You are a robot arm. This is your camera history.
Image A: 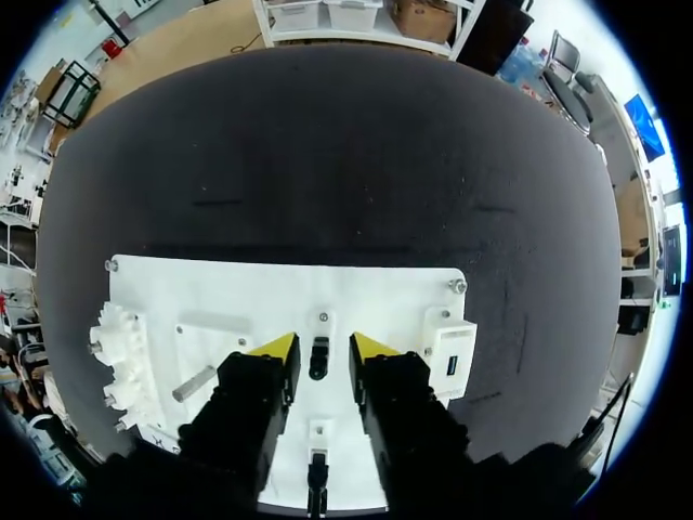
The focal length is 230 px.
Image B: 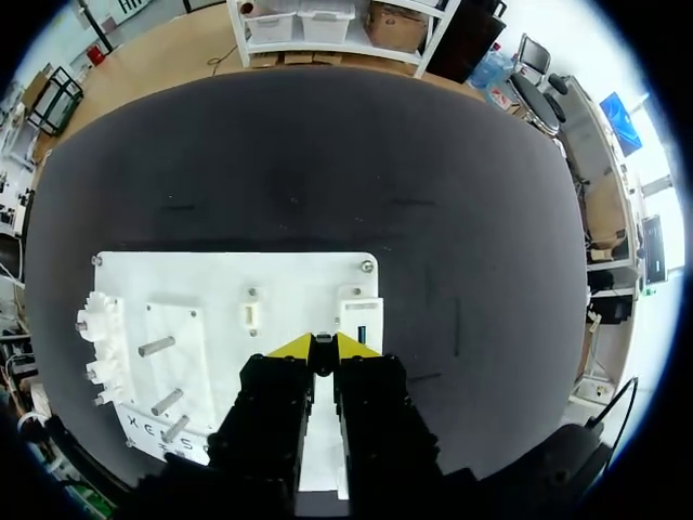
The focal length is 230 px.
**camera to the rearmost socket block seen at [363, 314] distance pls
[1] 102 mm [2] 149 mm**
2

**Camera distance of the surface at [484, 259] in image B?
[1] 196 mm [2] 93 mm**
1

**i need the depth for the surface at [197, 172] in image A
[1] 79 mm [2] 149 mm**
2

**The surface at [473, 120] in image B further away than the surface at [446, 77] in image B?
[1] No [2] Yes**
1

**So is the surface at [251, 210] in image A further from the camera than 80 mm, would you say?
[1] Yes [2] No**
1

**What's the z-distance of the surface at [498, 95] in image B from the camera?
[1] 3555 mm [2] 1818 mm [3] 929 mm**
3

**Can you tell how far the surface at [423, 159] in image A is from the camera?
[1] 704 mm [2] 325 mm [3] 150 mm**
3

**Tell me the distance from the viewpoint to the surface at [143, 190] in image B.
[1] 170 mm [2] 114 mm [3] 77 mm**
1

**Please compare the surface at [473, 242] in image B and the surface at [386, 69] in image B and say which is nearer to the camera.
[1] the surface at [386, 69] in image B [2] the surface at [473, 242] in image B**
2

